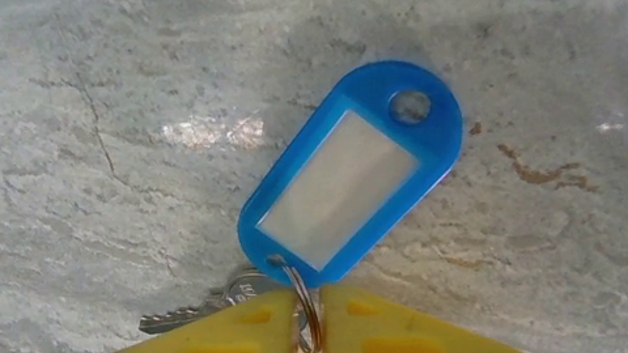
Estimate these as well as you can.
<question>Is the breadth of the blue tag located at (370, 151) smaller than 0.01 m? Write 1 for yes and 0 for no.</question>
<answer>0</answer>
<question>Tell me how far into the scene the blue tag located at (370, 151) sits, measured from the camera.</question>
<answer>8.1 cm.</answer>
